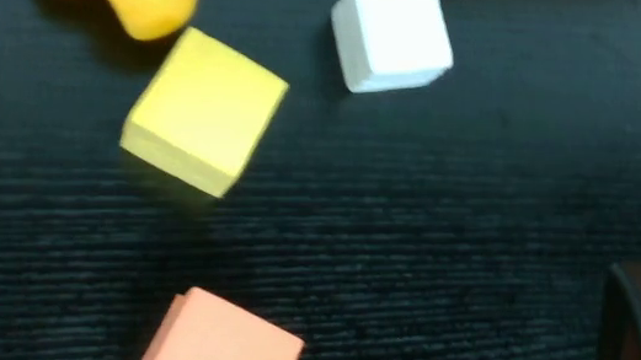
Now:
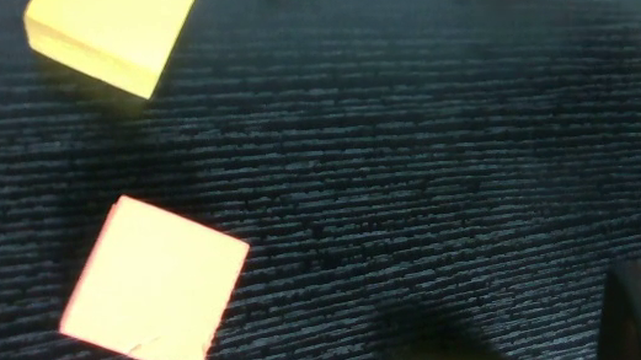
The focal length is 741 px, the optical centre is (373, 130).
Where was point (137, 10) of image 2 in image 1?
[223, 120]
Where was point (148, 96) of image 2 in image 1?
[219, 195]
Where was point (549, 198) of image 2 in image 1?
[580, 316]
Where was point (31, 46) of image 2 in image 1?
[121, 145]
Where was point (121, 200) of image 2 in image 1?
[191, 291]
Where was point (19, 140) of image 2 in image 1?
[100, 229]
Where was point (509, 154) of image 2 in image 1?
[544, 271]
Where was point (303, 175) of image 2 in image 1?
[350, 277]
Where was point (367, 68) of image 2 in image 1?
[414, 180]
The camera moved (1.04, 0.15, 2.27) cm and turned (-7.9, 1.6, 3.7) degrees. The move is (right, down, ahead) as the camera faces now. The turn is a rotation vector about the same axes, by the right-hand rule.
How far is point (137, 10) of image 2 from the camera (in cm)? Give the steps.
Match in image 1: (223, 120)
Lens distortion: small
Corrected for the turn = (223, 120) rotated by (7.9, -1.6, -3.7) degrees = (196, 27)
Disparity in x = 196 − 137 = 59 px
Pixels from centre = 196 − 373 = -177 px
Depth = (focal length × move right − pixels from centre × move ahead) / disparity = (741 × 1.04 − (-177) × 2.27) / 59 = (770.64 − (-401.79)) / 59 = 1172.43 / 59 = 19.9 cm
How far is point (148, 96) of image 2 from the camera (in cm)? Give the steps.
Match in image 1: (219, 195)
Lens distortion: small
Corrected for the turn = (219, 195) rotated by (7.9, -1.6, -3.7) degrees = (199, 103)
Disparity in x = 199 − 148 = 51 px
Pixels from centre = 199 − 373 = -174 px
Depth = (focal length × move right − pixels from centre × move ahead) / disparity = (741 × 1.04 − (-174) × 2.27) / 51 = (770.64 − (-394.98)) / 51 = 1165.62 / 51 = 22.9 cm
